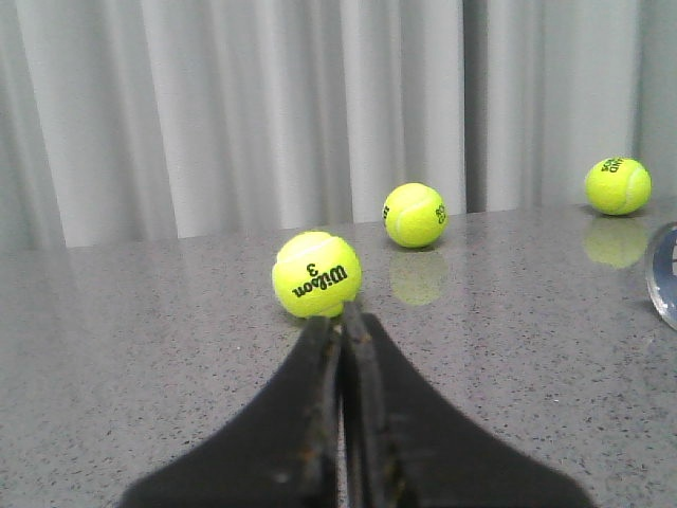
| the Wilson ball at (314, 275) depth from viewpoint | 0.372 m |
| the Wilson ball at (314, 275) ↔ the spot at (7, 104) distance | 0.515 m |
| the spot at (328, 268) camera distance | 0.375 m |
